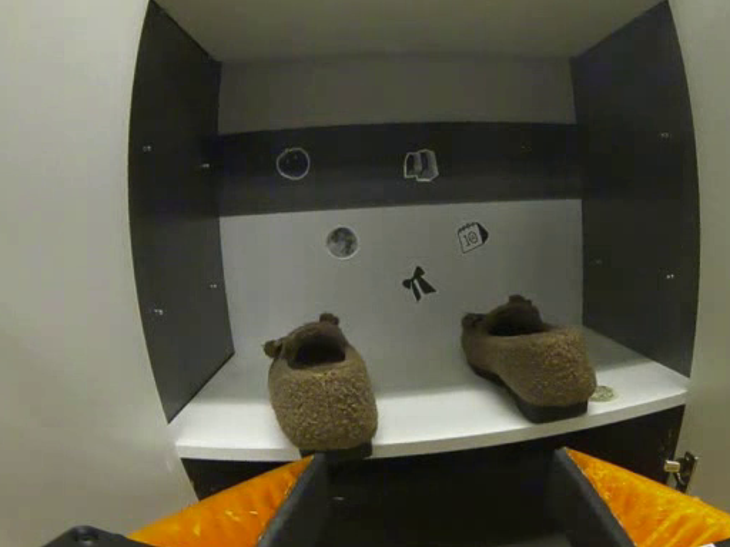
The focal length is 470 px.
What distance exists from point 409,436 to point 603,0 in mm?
519

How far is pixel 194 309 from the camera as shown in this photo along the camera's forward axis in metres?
0.487

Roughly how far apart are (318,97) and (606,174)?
377 mm

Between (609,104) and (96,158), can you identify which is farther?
(609,104)

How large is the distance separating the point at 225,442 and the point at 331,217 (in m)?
0.326

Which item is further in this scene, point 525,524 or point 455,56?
point 455,56

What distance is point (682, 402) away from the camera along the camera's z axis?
321 mm

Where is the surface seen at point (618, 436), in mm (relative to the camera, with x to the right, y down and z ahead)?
(280, 218, 433)

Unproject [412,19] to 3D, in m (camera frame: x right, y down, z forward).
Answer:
(0.040, -0.323, 0.437)

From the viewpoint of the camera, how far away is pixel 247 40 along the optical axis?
0.465 meters

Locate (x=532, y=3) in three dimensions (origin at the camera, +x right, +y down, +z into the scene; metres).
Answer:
(0.163, -0.327, 0.380)

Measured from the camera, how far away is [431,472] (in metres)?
0.563

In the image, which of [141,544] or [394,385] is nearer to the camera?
[141,544]

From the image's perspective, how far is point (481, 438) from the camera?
1.120ft

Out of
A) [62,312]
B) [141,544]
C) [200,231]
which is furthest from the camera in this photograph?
[200,231]

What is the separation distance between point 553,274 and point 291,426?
418 mm

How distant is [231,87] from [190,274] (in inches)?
11.21

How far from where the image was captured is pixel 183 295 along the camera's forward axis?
0.460 m

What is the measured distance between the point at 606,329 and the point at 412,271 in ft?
0.843

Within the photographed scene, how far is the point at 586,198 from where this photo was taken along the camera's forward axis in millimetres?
532

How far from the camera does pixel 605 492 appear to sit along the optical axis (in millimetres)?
106

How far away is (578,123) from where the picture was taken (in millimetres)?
538

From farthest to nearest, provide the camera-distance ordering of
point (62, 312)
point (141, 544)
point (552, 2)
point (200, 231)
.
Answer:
point (200, 231), point (552, 2), point (62, 312), point (141, 544)
